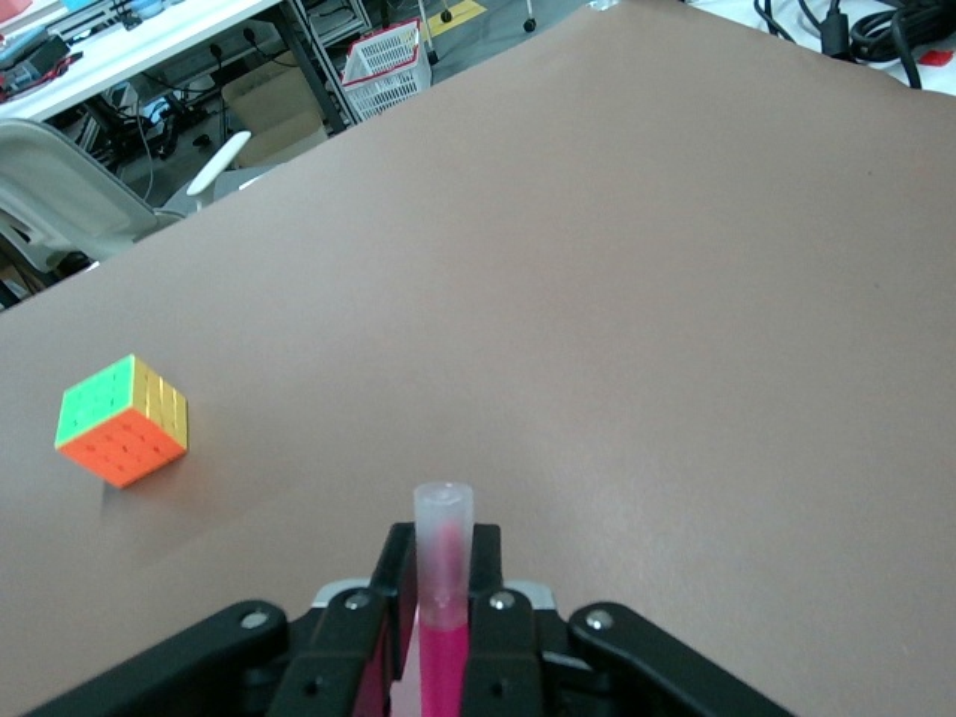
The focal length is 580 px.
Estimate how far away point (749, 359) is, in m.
0.330
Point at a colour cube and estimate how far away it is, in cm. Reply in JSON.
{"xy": [124, 423], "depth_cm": 39.8}
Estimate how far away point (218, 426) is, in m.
0.441
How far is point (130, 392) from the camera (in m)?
0.403
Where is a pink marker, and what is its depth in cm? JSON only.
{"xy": [444, 599], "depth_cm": 14.3}
